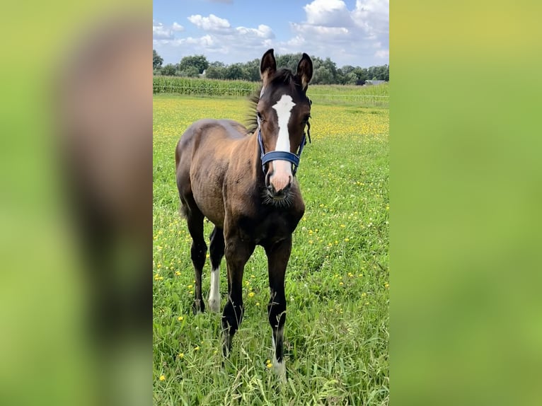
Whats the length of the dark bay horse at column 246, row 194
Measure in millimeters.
1350 mm, roughly.
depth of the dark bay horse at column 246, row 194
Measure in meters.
I'd estimate 2.341 m.
